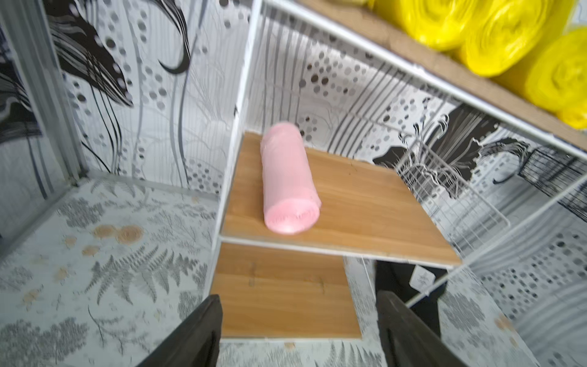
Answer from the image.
How far is the roll at (292, 203) in front of your fingers, counting only the gripper's forward direction? Answer in cm. Just the number. 10.4
How far do I need to slide sideways to line up with the roll at (292, 203)? Answer in cm. Just the number. Count right as positive. -0.4
